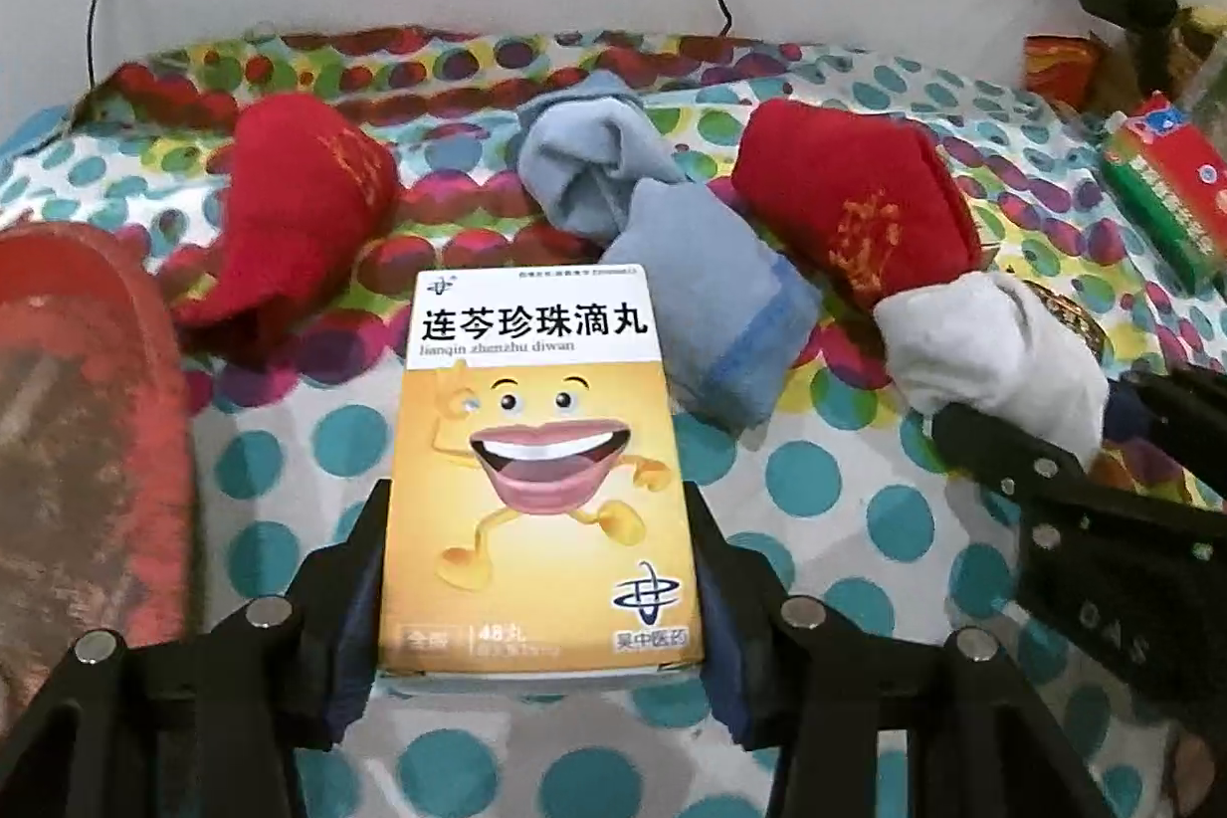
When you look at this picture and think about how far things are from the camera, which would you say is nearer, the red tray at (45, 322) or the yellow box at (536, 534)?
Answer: The yellow box.
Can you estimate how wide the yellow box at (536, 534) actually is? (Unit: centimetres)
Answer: 4.8 cm.
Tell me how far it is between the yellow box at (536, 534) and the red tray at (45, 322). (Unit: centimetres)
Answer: 25.9 cm.
